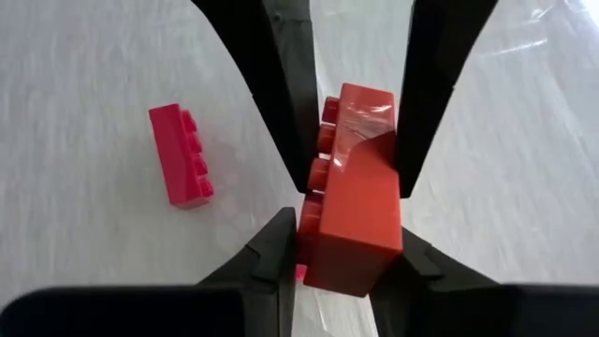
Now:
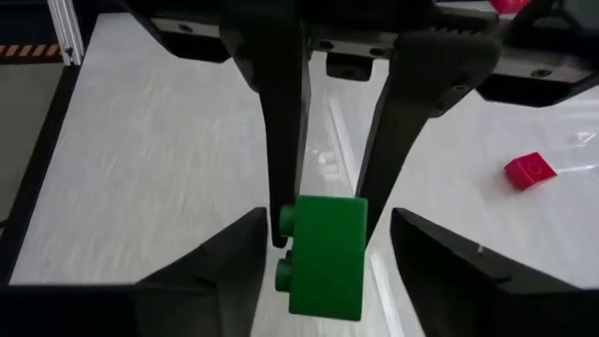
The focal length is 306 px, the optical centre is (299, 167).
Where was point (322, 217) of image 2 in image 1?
moved
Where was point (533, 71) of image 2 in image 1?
moved
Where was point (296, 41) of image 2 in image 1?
moved
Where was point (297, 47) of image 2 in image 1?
moved
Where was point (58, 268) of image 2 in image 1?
[19, 81]
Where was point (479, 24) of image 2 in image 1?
moved
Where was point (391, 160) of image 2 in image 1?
moved
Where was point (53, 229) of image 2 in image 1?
out of view
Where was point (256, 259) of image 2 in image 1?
on the gripper
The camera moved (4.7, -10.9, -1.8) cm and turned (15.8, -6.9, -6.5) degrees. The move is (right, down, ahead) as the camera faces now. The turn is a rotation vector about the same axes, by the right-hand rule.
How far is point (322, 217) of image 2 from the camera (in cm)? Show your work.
Same point in image 1: it moved, so can't triangulate
Estimated depth ≈ 8.6 cm
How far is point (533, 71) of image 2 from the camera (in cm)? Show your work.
Same point in image 1: it moved, so can't triangulate
Estimated depth ≈ 11.3 cm
